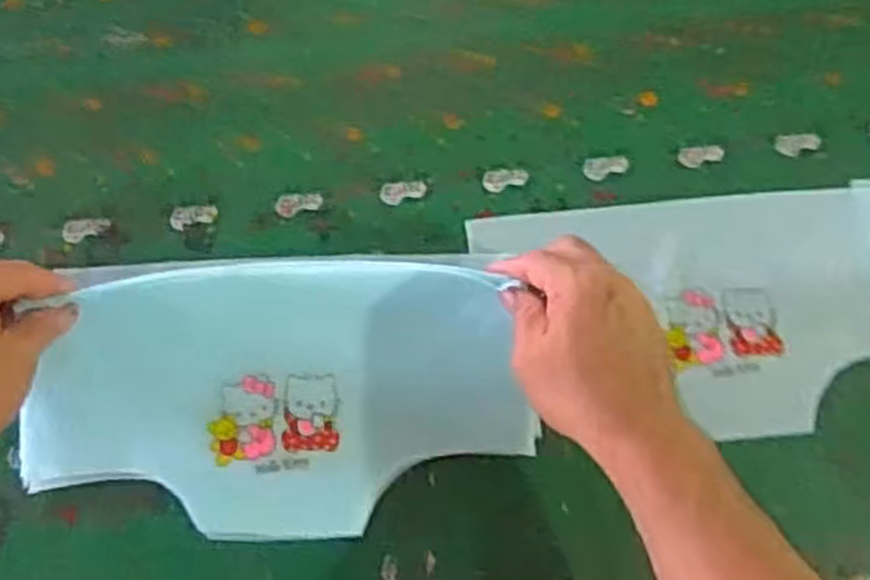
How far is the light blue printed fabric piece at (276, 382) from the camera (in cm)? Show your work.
Opposite edges: (18, 417), (538, 421)
Actual size ≈ 33.3 cm
Size in the image = sqrt((538 - 18)^2 + (421 - 417)^2) = 520 px
Focal length ≈ 890 px
Depth = focal length * actual size / size in the image = 890 * 33.3 / 520 = 57.0 cm
